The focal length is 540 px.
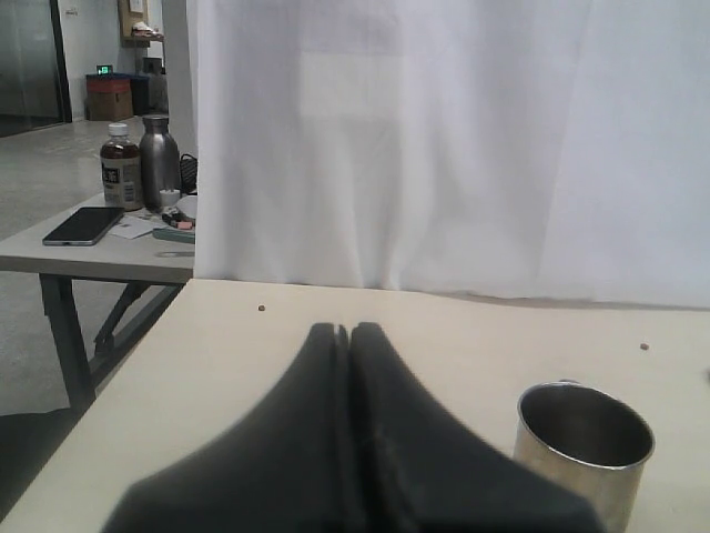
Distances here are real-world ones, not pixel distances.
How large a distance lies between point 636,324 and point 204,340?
1.629 feet

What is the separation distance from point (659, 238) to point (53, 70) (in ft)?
16.37

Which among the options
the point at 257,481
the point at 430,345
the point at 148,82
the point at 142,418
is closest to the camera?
the point at 257,481

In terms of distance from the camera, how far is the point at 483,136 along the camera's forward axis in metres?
0.64

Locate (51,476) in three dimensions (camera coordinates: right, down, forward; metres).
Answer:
(-0.218, 0.171, 0.399)

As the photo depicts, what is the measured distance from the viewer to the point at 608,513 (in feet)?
1.08

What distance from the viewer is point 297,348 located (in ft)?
1.89

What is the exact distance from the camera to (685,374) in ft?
1.81

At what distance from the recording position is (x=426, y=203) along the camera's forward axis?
0.68 metres

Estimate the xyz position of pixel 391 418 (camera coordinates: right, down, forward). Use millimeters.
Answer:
(5, 25, 77)

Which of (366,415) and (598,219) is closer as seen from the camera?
(366,415)

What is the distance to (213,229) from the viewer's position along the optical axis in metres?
0.70

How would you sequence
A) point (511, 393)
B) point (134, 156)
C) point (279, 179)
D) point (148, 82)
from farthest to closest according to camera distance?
point (148, 82), point (134, 156), point (279, 179), point (511, 393)

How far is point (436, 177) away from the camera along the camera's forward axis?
0.67 meters

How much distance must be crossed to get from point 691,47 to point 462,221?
307 mm

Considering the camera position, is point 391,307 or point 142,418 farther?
point 391,307

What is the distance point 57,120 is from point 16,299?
3149 mm

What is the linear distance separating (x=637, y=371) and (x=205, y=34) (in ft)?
1.89

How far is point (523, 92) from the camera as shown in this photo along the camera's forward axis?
24.52 inches

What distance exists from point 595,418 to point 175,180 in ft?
2.86

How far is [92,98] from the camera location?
4.70m

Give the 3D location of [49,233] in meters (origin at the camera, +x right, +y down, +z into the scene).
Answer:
(-0.473, -0.012, 0.860)

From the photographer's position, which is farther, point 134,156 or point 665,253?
point 134,156
